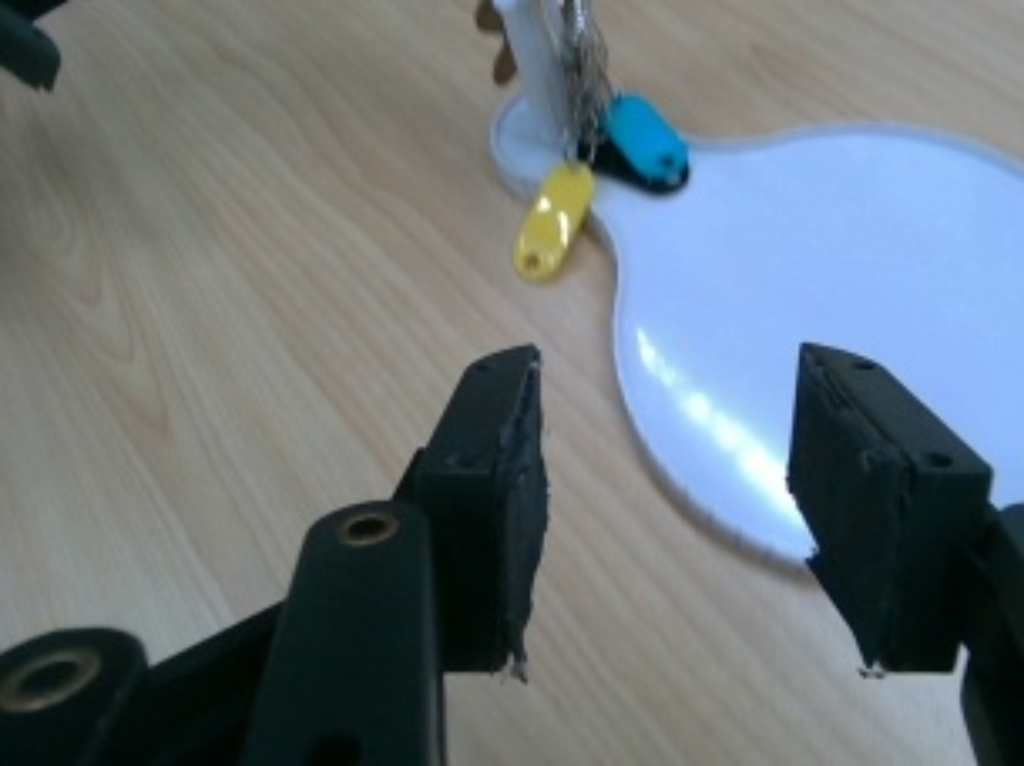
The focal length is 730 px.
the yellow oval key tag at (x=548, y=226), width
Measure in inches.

Just about 0.8 in.

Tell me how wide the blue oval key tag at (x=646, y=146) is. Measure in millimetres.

About 21 mm.

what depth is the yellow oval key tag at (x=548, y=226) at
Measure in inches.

11.0 in, roughly.

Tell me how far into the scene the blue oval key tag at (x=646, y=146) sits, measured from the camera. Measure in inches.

11.0 in, roughly.

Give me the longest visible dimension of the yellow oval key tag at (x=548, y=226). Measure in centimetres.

About 5.2 cm, I think.

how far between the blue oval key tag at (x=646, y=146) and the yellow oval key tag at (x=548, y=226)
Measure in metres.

Straight line: 0.048 m.

